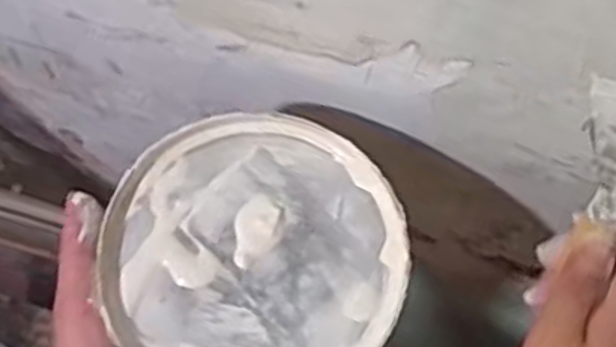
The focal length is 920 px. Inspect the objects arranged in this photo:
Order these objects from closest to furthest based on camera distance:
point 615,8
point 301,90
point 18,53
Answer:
point 615,8 < point 301,90 < point 18,53

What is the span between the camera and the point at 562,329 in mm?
467

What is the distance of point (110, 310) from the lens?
0.46 m

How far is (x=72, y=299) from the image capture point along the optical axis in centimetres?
45.2

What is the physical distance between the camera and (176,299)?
466mm

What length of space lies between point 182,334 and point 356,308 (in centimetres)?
8.7

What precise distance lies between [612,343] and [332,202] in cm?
15.8

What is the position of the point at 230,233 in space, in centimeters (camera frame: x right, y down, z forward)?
(-3.9, 3.1, 47.4)

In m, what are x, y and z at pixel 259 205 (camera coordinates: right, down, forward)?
(-0.025, 0.016, 0.476)

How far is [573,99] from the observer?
16.04 inches

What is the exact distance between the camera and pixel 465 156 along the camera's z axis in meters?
0.53

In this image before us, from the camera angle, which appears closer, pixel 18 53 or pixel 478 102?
pixel 478 102

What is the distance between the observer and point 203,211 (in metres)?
0.48

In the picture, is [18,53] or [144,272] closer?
[144,272]

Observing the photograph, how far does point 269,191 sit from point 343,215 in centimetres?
4.0

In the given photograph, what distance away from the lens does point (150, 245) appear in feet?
1.55

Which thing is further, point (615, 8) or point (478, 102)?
point (478, 102)

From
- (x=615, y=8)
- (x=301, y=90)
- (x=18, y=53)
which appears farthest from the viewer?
(x=18, y=53)

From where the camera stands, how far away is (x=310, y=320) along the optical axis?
0.46 metres

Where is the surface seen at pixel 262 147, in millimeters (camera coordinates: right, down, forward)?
(-24, -13, 487)

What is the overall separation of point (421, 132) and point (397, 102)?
0.04m

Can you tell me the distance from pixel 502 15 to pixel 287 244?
0.580ft

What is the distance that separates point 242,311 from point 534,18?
0.685 ft
